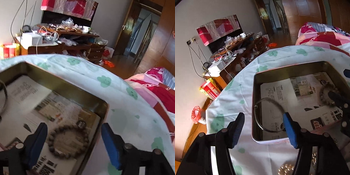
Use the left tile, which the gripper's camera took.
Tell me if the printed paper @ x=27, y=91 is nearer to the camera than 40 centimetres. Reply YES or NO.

YES.

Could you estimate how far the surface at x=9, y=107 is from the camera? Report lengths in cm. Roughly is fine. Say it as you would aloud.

Fifteen centimetres.

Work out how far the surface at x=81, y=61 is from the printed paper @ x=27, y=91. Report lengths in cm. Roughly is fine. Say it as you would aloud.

Twenty-three centimetres.

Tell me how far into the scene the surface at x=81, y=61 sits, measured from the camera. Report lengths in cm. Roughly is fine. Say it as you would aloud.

Thirty-seven centimetres.

